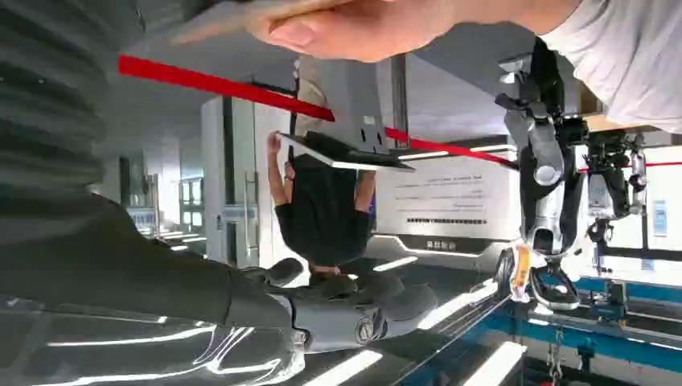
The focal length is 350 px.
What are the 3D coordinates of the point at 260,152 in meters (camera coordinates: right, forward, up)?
(-0.770, 3.346, 0.417)

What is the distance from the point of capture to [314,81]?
4.401ft

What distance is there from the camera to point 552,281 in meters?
1.762

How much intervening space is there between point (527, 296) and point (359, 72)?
1.379m

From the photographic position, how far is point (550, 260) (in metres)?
1.571

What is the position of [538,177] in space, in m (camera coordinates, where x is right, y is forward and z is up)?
(0.826, 1.449, 0.077)

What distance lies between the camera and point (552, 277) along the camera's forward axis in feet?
5.763

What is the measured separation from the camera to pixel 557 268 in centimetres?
169.6

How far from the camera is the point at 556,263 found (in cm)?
165.9

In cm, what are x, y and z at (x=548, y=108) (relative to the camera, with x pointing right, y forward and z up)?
(94.8, 157.6, 40.0)

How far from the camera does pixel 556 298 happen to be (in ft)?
5.412

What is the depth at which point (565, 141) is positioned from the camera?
5.153 ft

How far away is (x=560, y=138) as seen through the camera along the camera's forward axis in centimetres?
157.1
